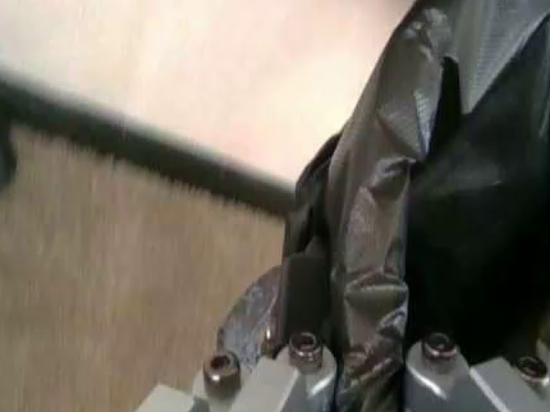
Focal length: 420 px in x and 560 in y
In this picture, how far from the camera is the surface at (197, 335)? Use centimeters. 44.0
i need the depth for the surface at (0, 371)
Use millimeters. 345
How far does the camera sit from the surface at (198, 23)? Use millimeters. 333
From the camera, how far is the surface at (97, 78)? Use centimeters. 37.8
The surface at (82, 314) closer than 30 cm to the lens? no
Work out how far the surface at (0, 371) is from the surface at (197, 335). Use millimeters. 169
